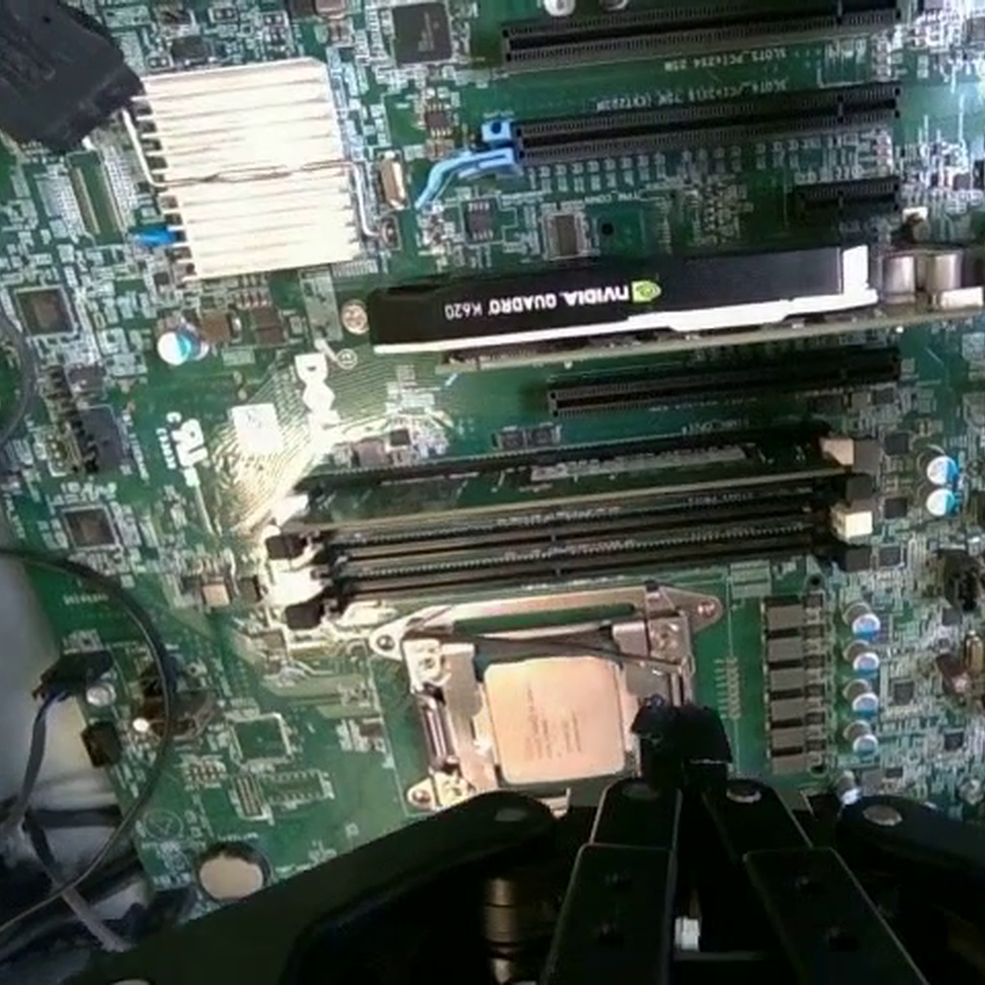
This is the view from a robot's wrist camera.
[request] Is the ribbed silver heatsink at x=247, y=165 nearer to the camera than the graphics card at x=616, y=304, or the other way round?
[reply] the graphics card
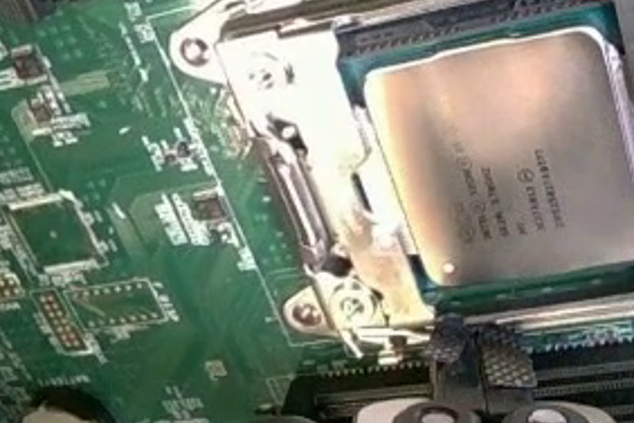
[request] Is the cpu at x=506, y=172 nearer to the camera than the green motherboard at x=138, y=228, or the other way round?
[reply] the cpu
